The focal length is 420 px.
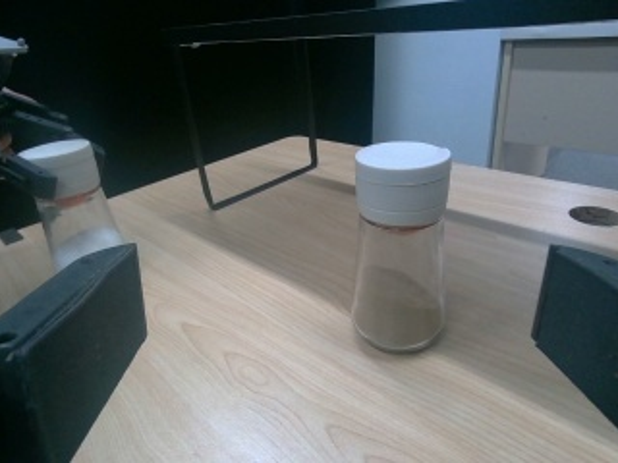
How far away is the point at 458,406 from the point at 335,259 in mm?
213

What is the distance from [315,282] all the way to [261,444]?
0.607 feet

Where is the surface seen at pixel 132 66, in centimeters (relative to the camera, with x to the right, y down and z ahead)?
(-47.6, -44.4, 111.4)

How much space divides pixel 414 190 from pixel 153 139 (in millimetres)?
1077

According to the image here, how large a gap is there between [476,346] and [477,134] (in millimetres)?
1544

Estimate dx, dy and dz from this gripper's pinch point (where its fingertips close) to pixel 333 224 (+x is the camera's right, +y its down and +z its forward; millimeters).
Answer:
(24, -17, 425)

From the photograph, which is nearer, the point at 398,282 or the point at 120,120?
the point at 398,282

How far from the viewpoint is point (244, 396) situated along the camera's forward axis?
0.30 meters

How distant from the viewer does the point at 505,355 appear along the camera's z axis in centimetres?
31.3

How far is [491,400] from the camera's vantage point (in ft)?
0.91

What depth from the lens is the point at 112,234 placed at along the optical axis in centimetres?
42.8

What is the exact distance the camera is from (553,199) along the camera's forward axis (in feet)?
1.82

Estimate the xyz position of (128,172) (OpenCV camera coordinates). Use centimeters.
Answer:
(-50.5, -16.4, 116.0)

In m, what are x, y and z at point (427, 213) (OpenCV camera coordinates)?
(0.078, -0.012, 0.278)

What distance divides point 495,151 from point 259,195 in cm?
132.5

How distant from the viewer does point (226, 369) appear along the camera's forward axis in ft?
1.06

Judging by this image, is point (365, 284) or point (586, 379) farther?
point (365, 284)

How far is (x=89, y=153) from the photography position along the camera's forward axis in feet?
1.35

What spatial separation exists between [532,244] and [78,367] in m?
0.48

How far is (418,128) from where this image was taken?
73.63 inches

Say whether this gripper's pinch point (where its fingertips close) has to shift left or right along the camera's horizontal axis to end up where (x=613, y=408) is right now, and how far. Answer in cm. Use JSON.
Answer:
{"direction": "right", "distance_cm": 4.9}

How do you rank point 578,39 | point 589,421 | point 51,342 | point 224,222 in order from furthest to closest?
point 578,39 > point 224,222 > point 589,421 > point 51,342

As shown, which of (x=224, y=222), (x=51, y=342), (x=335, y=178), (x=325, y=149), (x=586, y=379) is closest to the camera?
(x=51, y=342)

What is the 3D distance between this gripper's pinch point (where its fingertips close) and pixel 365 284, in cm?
20.8

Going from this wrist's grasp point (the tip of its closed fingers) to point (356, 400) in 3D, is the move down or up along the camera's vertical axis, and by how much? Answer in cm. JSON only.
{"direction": "down", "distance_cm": 10.7}

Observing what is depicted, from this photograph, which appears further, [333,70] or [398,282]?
[333,70]

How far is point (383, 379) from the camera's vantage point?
0.30 meters
